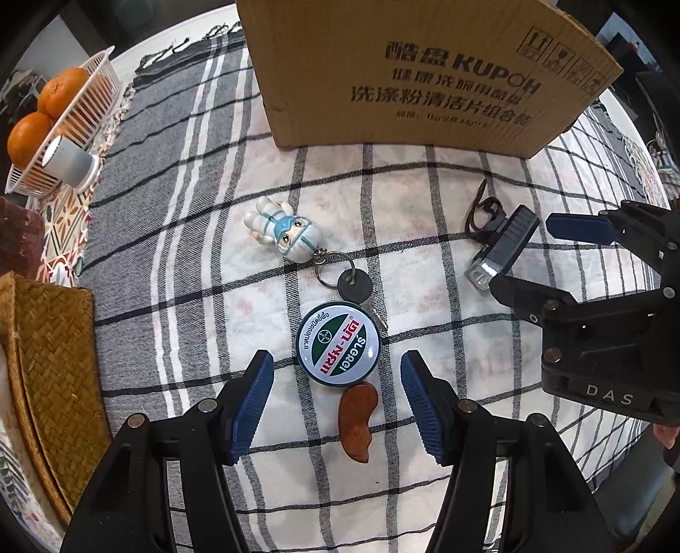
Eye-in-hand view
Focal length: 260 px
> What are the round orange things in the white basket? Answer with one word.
Oranges
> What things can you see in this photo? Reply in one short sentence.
I can see a cardboard box, a small figure keychain, a round tin, a brown curved object, a black bike-light-like device, a woven box, a basket of oranges and black grippers on a checked cloth.
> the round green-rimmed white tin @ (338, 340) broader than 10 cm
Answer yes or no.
no
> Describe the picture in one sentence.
Black grippers with blue pads reach over a table covered with a grey and white checked cloth, where a few small items lie in front of a cardboard box.
